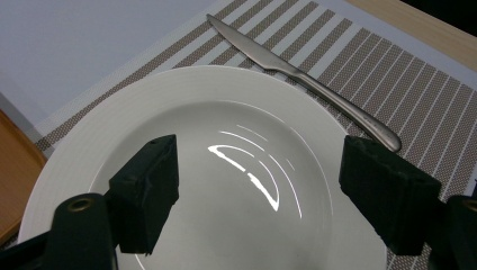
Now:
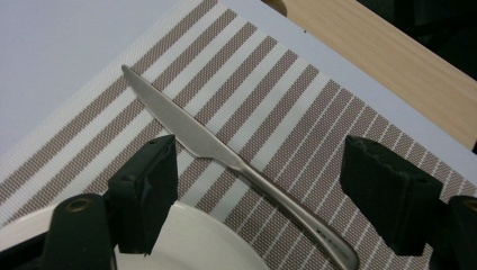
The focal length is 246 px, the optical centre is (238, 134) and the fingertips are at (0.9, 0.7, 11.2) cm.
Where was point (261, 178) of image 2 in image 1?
[316, 83]
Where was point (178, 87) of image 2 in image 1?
[248, 27]
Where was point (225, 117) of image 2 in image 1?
[286, 45]
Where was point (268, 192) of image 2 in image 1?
[322, 93]
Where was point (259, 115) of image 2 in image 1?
[312, 44]
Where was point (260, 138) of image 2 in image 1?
[314, 59]
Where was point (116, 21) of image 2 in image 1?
out of view
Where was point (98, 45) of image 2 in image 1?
[189, 3]
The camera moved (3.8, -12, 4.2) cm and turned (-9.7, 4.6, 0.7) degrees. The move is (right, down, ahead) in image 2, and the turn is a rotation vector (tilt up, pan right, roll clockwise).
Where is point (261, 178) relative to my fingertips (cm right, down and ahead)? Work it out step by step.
In image 1: (316, 83)
Lens distortion: small
Corrected for the turn = (316, 83) rotated by (9.7, -4.6, -0.7) degrees = (297, 38)
Parallax in y = 38 - 178 = -140 px
Pixels from centre = 38 - 134 = -96 px
Depth = (focal length * move down - pixels from centre * move ahead) / parallax = (246 * (-12) - (-96) * 4.2) / (-140) = (-2952 - (-403.2)) / (-140) = -2548.8 / (-140) = 18.2 cm
Right of the camera = (x - centre x) * depth / focal length = (261 - 238) * 18.2 / 246 = 1.7 cm
Down from the camera = (y - centre y) * depth / focal length = (178 - 134) * 18.2 / 246 = 3.3 cm
From the fingertips = (right, down, depth) - fingertips = (1.7, 3.3, 18.2) - (0.9, 0.7, 11.2) = (0.8, 2.6, 7.0) cm
Would closing now pinch that exact spot? no
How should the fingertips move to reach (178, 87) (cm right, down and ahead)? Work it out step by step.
In image 1: (248, 27)
Lens distortion: small
Corrected for the turn = (248, 27) rotated by (9.7, -4.6, -0.7) degrees = (226, -27)
Parallax in y = -27 - 87 = -114 px
Pixels from centre = -27 - 134 = -161 px
Depth = (focal length * move down - pixels from centre * move ahead) / parallax = (246 * (-12) - (-161) * 4.2) / (-114) = (-2952 - (-676.2)) / (-114) = -2275.8 / (-114) = 20.0 cm
Right of the camera = (x - centre x) * depth / focal length = (178 - 238) * 20.0 / 246 = -4.9 cm
Down from the camera = (y - centre y) * depth / focal length = (87 - 134) * 20.0 / 246 = -3.8 cm
From the fingertips = (right, down, depth) - fingertips = (-4.9, -3.8, 20.0) - (0.9, 0.7, 11.2) = (-5.8, -4.5, 8.8) cm
Would closing now pinch that exact spot? no
